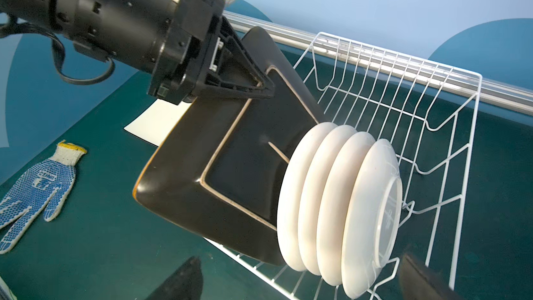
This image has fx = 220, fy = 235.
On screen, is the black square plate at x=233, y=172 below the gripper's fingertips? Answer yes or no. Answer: No
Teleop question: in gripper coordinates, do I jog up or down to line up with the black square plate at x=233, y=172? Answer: Down
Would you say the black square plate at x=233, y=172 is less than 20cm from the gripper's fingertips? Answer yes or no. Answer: Yes
